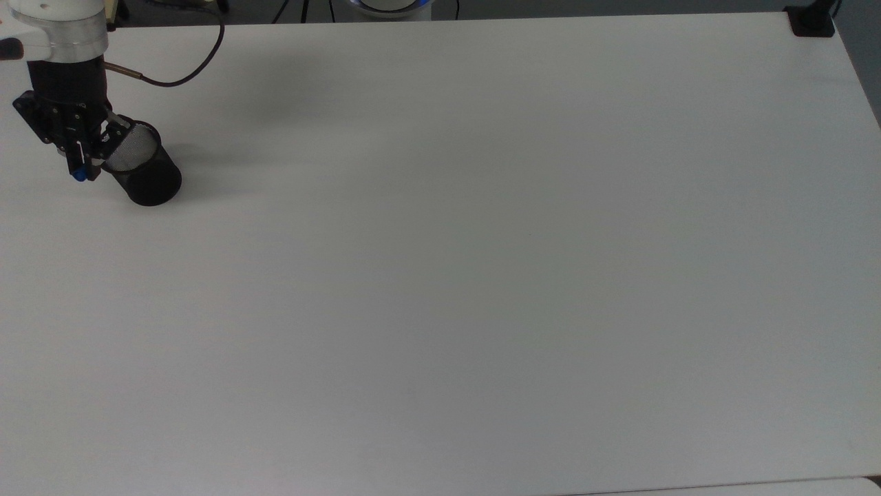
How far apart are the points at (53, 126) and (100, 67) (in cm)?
10.3
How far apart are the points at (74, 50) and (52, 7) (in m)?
0.05
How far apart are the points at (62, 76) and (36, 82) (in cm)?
3.3
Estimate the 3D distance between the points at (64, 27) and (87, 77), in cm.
6.6
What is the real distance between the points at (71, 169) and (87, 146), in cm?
5.3
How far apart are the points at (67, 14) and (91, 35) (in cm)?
3.4
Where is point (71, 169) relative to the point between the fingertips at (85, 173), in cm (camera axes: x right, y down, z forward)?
-0.7, -0.2, -1.5
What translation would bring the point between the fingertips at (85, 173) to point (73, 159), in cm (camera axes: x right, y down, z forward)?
-0.2, -1.4, -2.1
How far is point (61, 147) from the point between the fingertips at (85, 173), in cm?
4.8
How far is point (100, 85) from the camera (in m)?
0.69
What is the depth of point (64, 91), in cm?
66.0
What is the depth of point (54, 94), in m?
0.66
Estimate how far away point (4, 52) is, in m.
0.60
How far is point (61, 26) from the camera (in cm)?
60.5
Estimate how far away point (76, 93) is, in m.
0.67
